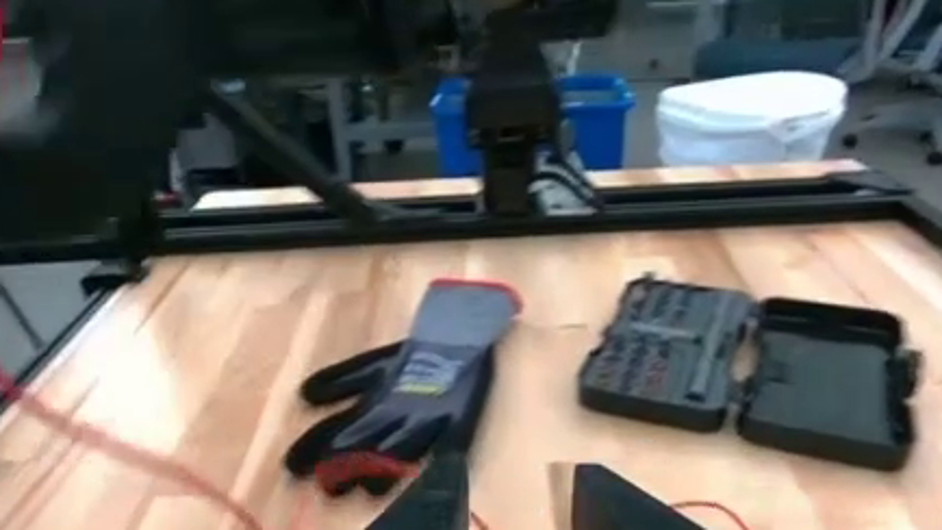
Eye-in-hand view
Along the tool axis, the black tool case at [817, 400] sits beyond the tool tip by 0.295 m.
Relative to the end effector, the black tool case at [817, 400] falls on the right.
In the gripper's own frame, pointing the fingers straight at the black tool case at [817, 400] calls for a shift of 0.207 m right and 0.112 m down.
